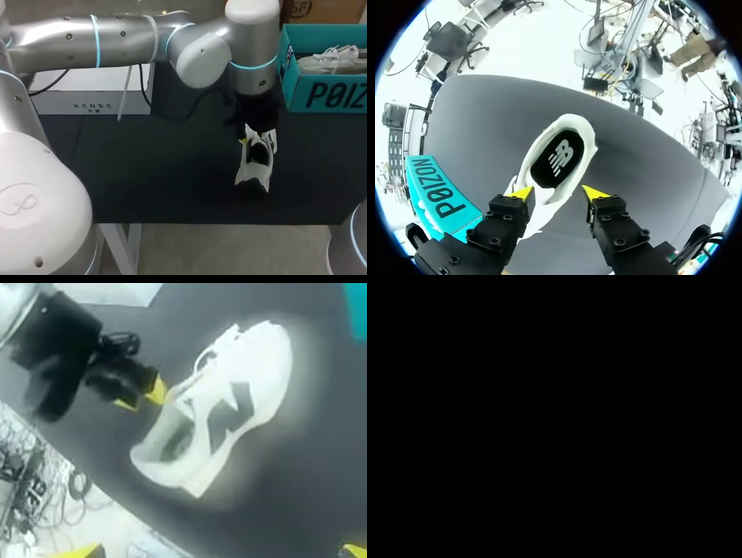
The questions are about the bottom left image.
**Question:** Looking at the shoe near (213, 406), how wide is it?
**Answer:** Around 11.2 centimetres.

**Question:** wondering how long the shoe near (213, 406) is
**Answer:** Around 29.0 centimetres.

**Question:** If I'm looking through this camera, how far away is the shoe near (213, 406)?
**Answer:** Around 42.0 centimetres.

